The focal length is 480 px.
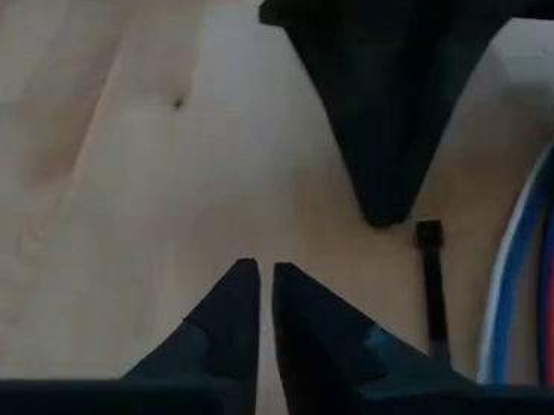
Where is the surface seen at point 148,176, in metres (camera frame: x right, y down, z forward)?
(-0.049, -0.012, 0.178)

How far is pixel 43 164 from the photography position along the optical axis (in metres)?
0.186

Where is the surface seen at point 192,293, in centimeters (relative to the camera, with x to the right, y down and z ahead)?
(-2.6, 2.6, 14.5)

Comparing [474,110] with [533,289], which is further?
[474,110]

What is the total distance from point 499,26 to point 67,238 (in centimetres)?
15.0

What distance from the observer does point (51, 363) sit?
0.435 ft

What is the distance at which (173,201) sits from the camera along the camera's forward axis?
0.555 feet

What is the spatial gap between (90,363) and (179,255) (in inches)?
1.66

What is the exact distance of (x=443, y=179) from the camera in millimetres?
169

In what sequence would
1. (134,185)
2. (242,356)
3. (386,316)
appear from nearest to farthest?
1. (242,356)
2. (386,316)
3. (134,185)

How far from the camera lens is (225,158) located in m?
0.181

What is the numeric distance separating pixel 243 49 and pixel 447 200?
0.389ft

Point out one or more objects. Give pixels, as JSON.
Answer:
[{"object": "cables", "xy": [432, 295]}]

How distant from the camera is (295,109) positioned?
0.197 metres

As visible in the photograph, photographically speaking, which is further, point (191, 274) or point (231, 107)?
point (231, 107)

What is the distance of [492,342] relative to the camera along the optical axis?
0.432ft

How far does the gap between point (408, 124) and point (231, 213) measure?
62 mm

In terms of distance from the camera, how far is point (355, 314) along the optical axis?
81 millimetres
